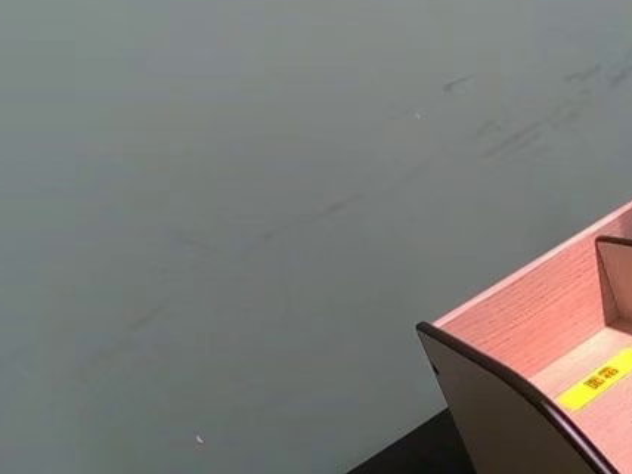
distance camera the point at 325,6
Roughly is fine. Approximately 14 inches.
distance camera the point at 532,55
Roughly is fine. Approximately 16 inches.
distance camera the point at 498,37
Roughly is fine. Approximately 15 inches.
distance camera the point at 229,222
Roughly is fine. Approximately 15 inches.
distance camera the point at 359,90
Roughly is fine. Approximately 15 inches.
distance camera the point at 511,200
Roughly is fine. Approximately 17 inches.
